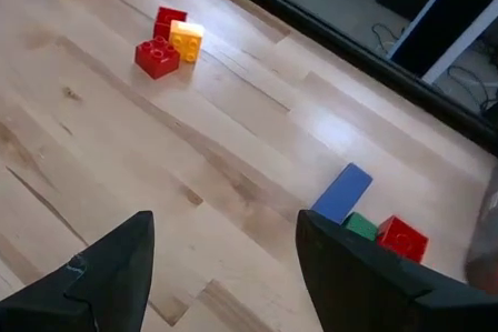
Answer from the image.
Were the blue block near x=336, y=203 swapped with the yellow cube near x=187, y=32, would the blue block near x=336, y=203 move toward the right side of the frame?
No
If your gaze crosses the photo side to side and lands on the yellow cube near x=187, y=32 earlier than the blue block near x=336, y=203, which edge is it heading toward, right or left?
Right
